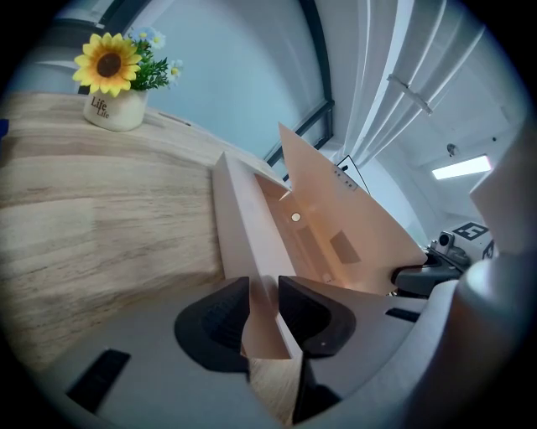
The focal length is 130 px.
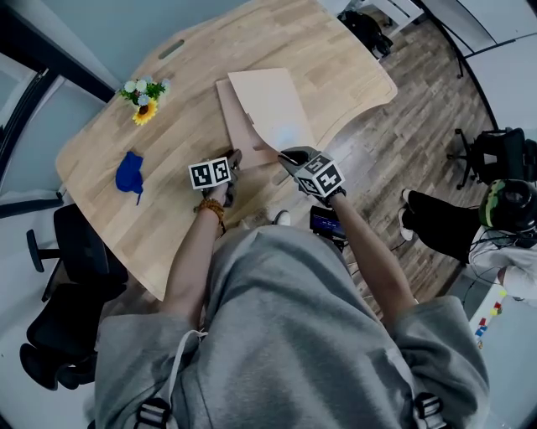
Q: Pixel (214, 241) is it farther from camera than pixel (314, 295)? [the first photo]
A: yep
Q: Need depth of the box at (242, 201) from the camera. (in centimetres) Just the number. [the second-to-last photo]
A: 14.9
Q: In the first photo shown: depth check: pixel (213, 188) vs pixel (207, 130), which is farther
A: pixel (207, 130)
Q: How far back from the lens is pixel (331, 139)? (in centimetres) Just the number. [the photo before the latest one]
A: 194.5
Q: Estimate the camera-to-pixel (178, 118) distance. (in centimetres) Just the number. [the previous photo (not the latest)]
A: 33.3
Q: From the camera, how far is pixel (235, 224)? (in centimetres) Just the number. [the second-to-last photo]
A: 13.8
